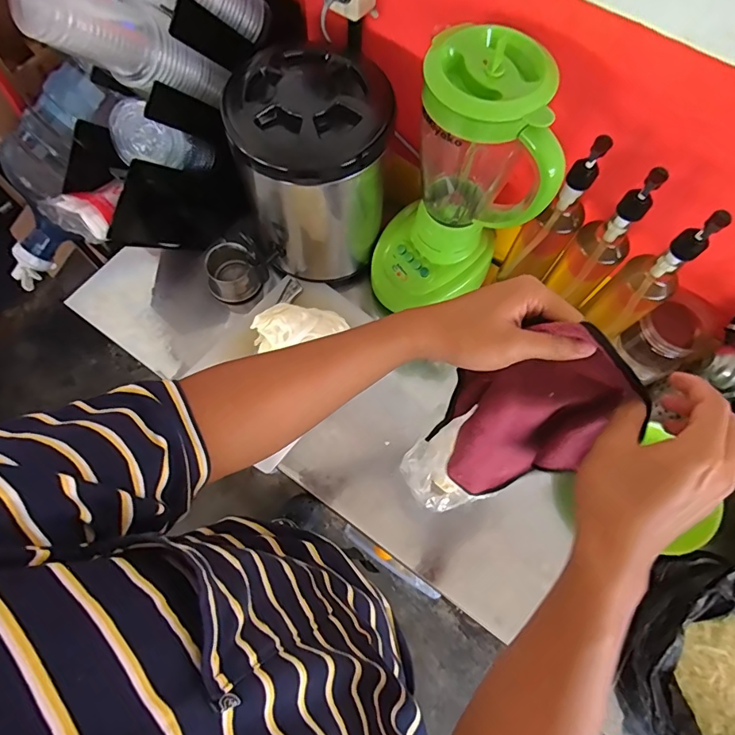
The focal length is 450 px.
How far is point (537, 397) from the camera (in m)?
0.418
